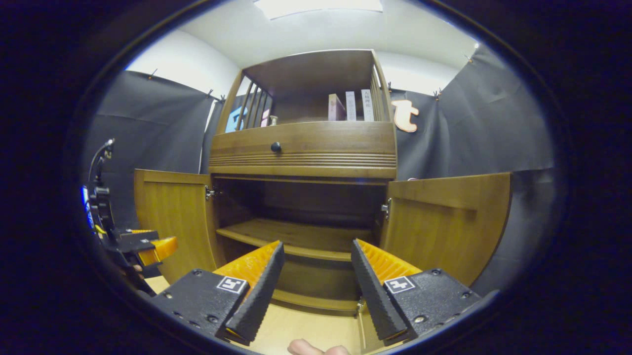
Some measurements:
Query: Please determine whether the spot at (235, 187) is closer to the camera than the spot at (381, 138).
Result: no
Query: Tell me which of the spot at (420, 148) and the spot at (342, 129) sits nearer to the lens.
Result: the spot at (342, 129)
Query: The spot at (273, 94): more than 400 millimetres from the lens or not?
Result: yes
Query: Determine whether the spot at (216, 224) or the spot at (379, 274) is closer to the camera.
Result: the spot at (379, 274)
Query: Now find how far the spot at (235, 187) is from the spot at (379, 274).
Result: 575 millimetres
